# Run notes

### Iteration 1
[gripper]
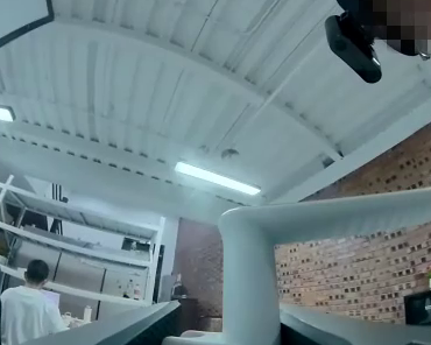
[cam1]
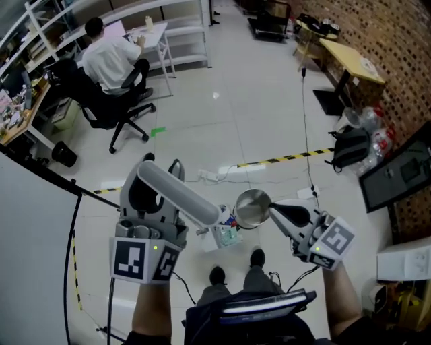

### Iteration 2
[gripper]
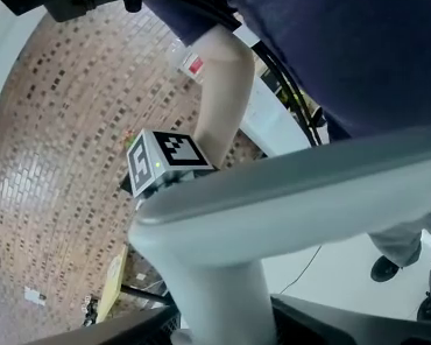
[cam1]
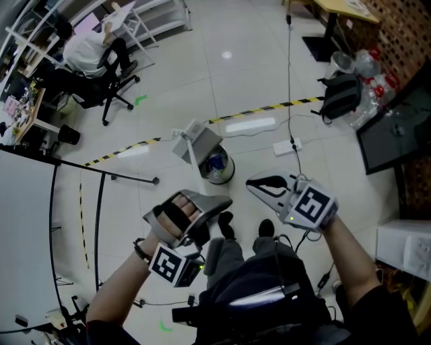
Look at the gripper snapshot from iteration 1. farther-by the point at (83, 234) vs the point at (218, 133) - 1.66 m
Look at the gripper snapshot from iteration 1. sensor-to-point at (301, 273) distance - 1.89 m
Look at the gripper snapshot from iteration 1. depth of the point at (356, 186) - 1.74 m
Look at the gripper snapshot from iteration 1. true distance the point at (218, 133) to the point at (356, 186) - 1.75 m
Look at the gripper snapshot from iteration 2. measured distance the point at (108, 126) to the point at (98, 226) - 0.93 m
